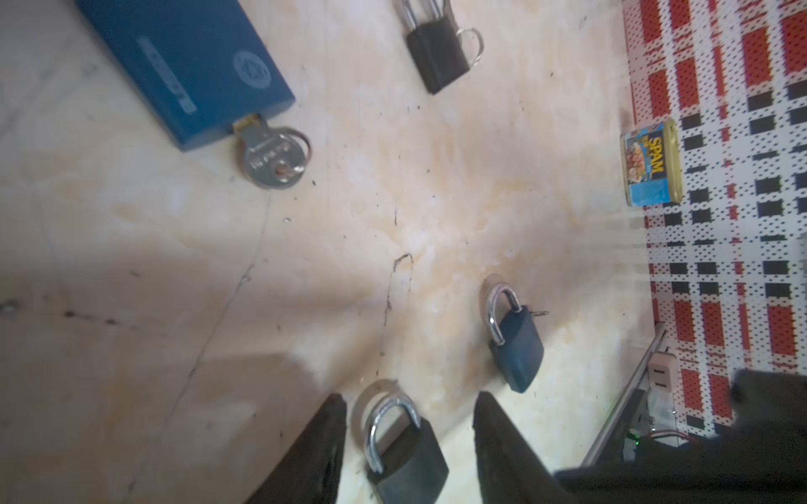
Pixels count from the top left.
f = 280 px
Suppose the image is a map with north at the top. Is the black lock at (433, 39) north of the dark padlock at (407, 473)?
yes

With y measured upward from the image's bottom edge, is the y of the black lock less than the y of the silver shackle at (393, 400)?
no

